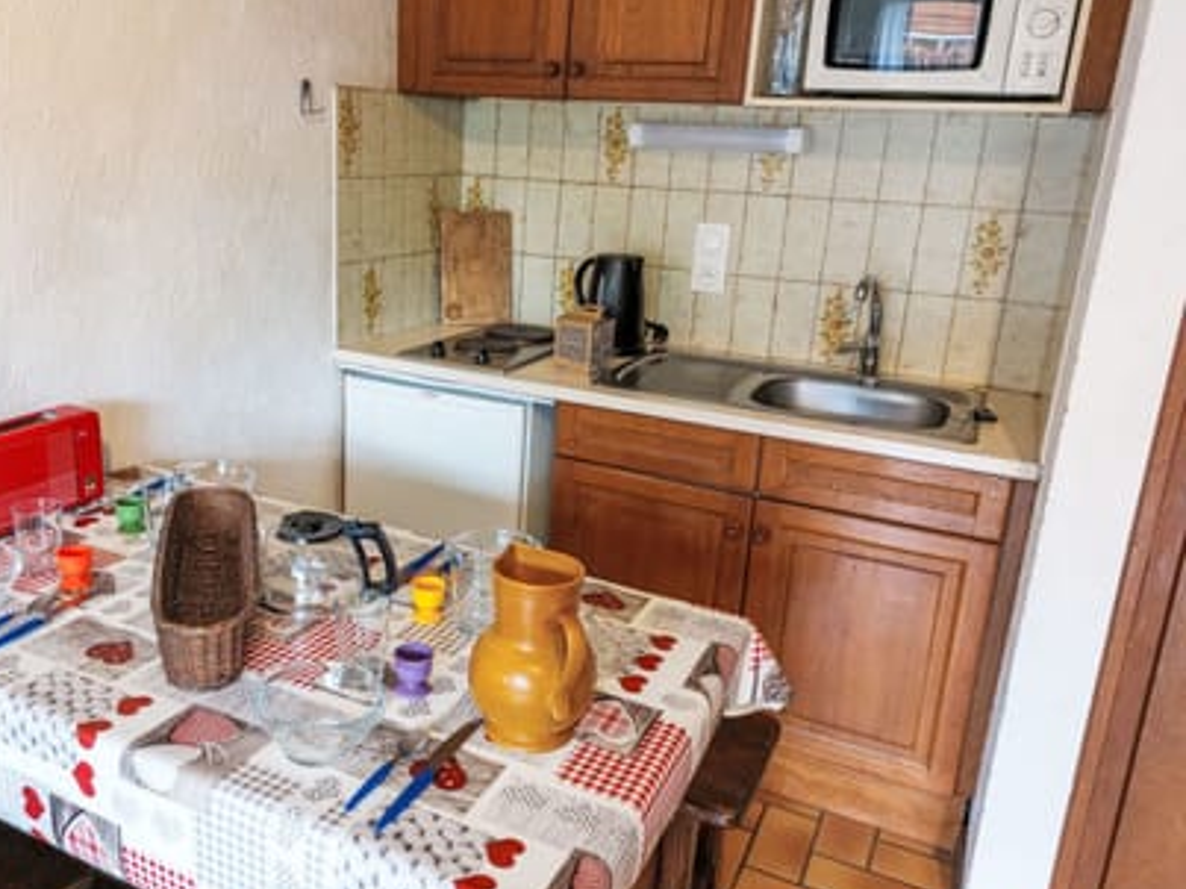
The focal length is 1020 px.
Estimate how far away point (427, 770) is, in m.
1.023
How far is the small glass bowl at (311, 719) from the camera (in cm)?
112.7
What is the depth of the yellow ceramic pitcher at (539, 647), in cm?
104.6
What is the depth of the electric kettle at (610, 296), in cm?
256.8
